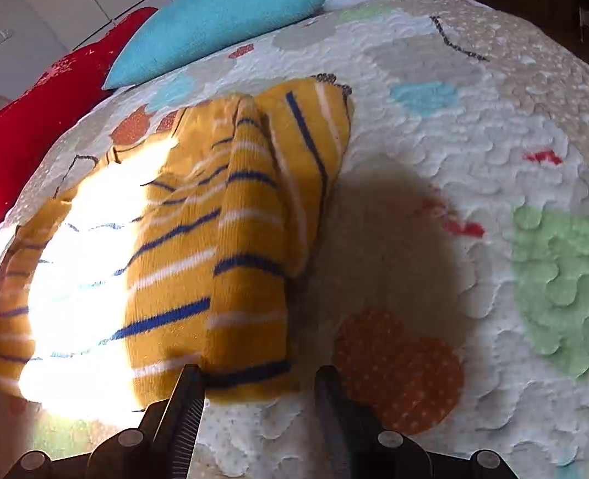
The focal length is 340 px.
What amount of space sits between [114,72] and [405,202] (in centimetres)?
60.2

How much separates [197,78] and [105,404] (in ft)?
1.480

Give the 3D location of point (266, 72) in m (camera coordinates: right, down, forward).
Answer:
(-0.029, -0.203, 0.373)

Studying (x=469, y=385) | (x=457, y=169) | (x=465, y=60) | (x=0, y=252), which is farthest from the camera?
(x=0, y=252)

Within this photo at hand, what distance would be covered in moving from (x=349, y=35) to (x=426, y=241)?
1.028ft

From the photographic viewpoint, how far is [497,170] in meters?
0.170

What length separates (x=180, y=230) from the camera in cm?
16.0

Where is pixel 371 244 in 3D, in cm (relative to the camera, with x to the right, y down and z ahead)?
(3.9, 0.2, 17.0)

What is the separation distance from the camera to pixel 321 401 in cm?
10.1

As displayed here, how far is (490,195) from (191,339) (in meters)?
0.167

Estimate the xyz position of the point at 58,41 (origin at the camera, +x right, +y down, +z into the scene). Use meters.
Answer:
(-1.601, -1.516, 1.678)

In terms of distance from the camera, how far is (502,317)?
12.2 cm

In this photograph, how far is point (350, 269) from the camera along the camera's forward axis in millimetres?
164

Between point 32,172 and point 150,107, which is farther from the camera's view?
point 32,172

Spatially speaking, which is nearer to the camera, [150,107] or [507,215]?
[507,215]

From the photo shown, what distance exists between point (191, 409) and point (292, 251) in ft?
0.300

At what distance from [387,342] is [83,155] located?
55.3 cm

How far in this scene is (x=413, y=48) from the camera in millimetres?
288

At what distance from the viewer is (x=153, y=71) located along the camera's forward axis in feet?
1.732

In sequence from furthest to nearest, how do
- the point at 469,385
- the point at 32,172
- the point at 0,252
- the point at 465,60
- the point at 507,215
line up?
the point at 32,172
the point at 0,252
the point at 465,60
the point at 507,215
the point at 469,385

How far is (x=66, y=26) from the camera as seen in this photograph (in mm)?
1607

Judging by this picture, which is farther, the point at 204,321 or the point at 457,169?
the point at 457,169

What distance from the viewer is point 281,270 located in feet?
0.479
